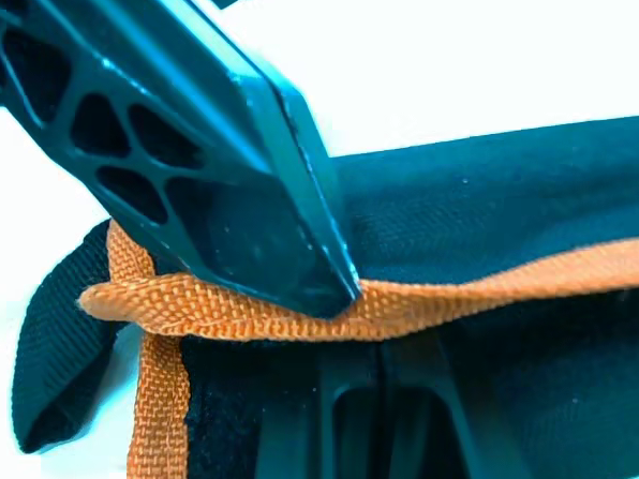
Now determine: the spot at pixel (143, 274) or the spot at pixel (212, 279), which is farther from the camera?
spot at pixel (143, 274)
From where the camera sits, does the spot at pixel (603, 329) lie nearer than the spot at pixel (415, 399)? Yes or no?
No
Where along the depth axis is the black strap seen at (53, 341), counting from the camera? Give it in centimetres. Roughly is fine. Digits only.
9
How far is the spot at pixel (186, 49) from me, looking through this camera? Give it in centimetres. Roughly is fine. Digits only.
5
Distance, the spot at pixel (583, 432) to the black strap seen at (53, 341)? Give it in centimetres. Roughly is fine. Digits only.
11
